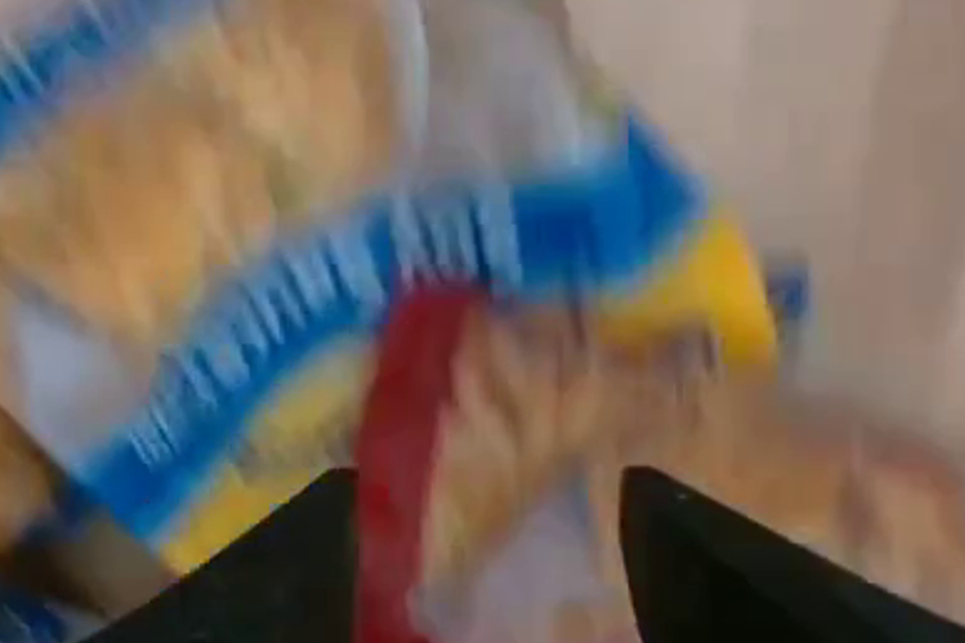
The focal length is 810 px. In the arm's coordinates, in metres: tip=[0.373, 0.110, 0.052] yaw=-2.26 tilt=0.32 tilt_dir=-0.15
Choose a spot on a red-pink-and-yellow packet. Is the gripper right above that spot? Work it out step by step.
Red-pink-and-yellow packet: at (559, 527)
Going straight down, the gripper lands at: (509, 461)
Offset right in the image ≈ 0.008 m
Offset up in the image ≈ -0.010 m
Image right, in the arm's axes = (cos(yaw), sin(yaw)) = (cos(-2.26), sin(-2.26)) = (-0.636, -0.772)
Image up, in the arm's axes = (-sin(yaw), cos(yaw)) = (0.772, -0.636)
Move = offset right × image right + offset up × image up = 0.008 × (-0.636, -0.772) + (-0.010) × (0.772, -0.636) = (-0.013, 0.000) m
Goal = tip + move = (0.373, 0.110) + (-0.013, 0.000) = (0.360, 0.110) m
Length of the move = √((-0.013)² + 0.000²) = 0.013 m
Lined up (within 0.02 m)? 0.013 < 0.02, so yes
